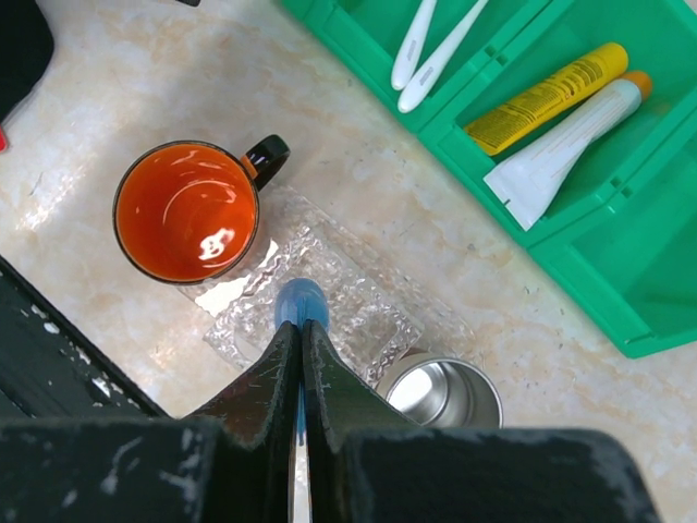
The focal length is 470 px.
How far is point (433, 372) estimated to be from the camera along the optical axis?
0.384 m

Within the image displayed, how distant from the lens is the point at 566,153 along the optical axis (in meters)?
0.350

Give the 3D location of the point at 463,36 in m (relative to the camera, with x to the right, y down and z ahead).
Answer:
(0.085, -0.169, 0.359)

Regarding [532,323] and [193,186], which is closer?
[193,186]

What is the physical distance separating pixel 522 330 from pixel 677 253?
145 mm

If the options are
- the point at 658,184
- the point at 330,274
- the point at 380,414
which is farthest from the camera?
the point at 658,184

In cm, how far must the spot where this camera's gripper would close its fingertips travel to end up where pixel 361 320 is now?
23.2

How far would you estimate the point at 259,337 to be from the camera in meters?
0.366

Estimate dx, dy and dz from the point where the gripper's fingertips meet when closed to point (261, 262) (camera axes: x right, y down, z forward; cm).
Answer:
(-5.4, -2.1, 22.1)

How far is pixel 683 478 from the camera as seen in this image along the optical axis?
16.24 inches

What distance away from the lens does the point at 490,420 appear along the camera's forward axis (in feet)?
1.032

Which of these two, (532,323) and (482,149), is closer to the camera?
(482,149)

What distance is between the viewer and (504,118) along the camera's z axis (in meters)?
0.366

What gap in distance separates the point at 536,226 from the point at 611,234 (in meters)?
0.098

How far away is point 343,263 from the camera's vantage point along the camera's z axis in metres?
0.378

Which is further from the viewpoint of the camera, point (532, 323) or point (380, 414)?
point (532, 323)

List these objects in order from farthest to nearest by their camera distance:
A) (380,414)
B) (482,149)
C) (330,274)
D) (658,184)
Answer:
(658,184)
(330,274)
(482,149)
(380,414)

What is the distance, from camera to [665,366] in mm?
413

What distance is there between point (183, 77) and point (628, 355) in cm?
41.3

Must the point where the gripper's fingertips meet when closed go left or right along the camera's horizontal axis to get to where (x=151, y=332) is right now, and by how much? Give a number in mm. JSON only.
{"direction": "left", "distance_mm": 140}

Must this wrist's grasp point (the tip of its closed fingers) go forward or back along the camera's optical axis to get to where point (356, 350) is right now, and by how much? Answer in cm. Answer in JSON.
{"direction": "forward", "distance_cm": 22.9}

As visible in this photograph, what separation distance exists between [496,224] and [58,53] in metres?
0.378

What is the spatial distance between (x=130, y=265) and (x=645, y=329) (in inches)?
15.59

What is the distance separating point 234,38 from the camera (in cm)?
37.4

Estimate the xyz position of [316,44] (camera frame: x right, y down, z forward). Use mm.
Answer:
(-27, -177, 382)

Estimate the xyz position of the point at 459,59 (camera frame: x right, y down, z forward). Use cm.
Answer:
(9.0, -16.7, 39.5)

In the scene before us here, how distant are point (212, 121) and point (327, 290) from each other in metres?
0.163
